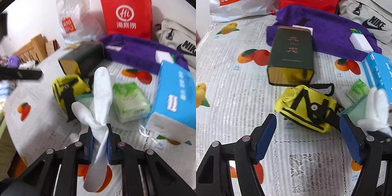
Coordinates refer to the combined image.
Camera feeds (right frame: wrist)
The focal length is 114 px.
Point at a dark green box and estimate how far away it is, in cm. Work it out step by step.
Pixel: (291, 54)
Endpoints: (270, 55), (313, 58)
Apparent size = √((313 - 270)² + (58 - 55)²) = 43 px
Real size ≈ 7.5 cm
Distance from the camera = focal length × real size / apparent size = 114 × 7.5 / 43 = 19.9 cm
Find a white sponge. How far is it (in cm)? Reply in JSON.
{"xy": [360, 42], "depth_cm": 31.6}
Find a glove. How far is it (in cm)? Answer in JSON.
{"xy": [377, 111], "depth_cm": 16.2}
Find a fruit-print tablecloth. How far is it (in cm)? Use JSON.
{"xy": [222, 76], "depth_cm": 20.0}
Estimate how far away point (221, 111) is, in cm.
16.7
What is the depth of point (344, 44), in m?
0.34
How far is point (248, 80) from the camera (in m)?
0.21
